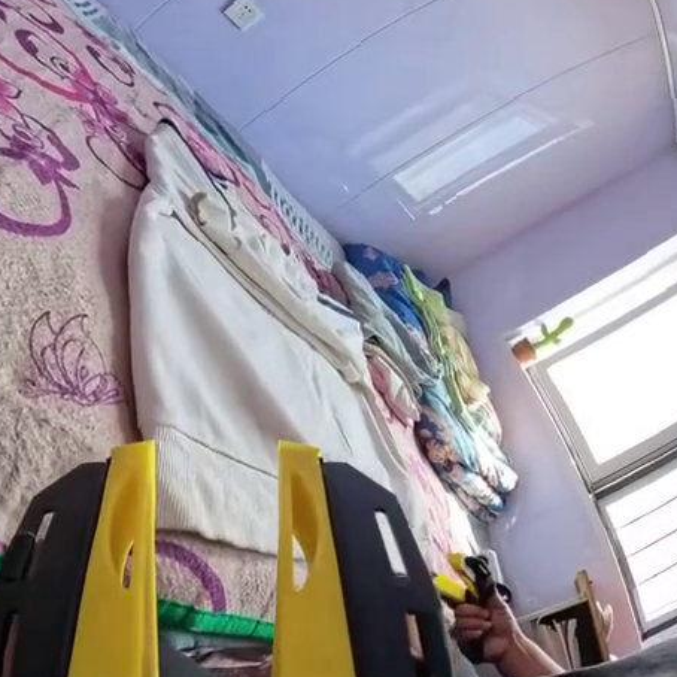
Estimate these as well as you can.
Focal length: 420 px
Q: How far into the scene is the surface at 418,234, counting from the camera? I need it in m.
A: Around 2.584 metres.
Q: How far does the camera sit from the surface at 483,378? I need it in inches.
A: Approximately 92.3 inches.
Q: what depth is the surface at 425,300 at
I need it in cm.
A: 217.4 centimetres, roughly.
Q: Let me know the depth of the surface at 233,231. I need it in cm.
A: Somewhere near 66.9 centimetres.
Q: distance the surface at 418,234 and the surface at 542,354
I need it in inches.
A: Looks like 38.9 inches.
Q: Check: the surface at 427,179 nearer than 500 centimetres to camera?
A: yes
